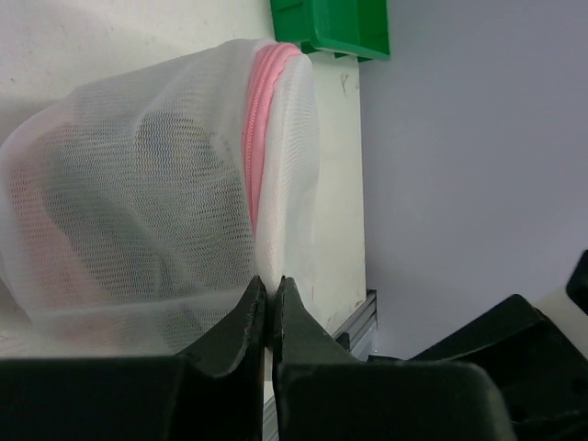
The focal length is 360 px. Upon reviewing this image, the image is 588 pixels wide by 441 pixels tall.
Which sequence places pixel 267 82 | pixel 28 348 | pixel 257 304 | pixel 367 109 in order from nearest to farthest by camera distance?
1. pixel 257 304
2. pixel 267 82
3. pixel 28 348
4. pixel 367 109

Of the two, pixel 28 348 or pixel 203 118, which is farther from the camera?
pixel 28 348

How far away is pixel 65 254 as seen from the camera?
0.17m

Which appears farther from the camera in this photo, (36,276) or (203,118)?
(36,276)

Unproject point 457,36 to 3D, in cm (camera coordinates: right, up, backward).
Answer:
(30.6, 36.4, -69.0)

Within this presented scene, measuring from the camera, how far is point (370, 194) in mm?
804

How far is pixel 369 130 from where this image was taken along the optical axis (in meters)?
0.79

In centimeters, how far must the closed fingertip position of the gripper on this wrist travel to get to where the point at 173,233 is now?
5.1

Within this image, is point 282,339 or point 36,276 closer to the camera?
point 282,339

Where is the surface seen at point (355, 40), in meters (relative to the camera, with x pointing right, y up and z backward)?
(0.109, 0.360, -0.702)

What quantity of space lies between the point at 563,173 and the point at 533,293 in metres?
0.23

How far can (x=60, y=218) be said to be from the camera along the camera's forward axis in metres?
0.17

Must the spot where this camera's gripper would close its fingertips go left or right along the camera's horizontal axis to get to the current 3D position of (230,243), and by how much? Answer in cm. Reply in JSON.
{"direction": "left", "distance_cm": 2.1}

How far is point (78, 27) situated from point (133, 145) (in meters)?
0.15

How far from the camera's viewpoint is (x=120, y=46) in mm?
258

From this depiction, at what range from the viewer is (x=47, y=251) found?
0.572 feet

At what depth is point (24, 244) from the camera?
0.568ft

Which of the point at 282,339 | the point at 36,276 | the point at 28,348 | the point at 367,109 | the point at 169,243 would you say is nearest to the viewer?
the point at 282,339

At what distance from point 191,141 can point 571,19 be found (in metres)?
0.76

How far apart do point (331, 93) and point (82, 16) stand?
428 mm

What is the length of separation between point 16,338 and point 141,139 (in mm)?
147

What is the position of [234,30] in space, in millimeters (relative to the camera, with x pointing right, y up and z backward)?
(-69, 203, -375)

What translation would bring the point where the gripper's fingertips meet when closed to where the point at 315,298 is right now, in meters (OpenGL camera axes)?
(0.033, -0.092, -0.408)

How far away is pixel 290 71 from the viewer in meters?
0.14

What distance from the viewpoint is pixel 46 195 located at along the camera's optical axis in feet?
0.54

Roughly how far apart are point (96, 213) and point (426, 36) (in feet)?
2.46

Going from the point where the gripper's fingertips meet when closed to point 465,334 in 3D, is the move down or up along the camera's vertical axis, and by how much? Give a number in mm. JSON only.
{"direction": "down", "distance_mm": 42}
